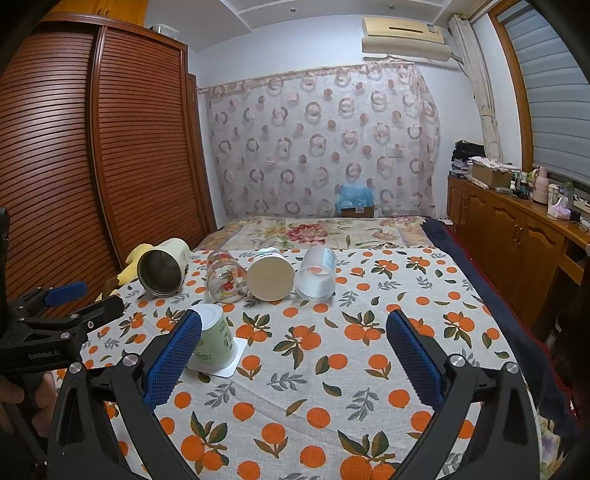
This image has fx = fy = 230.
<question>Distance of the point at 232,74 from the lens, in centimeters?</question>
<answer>About 182.5cm.</answer>
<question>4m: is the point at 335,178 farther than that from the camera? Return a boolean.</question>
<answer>False</answer>
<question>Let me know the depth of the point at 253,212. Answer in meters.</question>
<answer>About 2.412m.</answer>
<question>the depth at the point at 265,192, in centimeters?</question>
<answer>About 230.1cm.</answer>
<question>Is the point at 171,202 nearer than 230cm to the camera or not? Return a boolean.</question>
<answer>True</answer>
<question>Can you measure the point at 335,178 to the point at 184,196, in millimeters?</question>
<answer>About 1422mm.</answer>
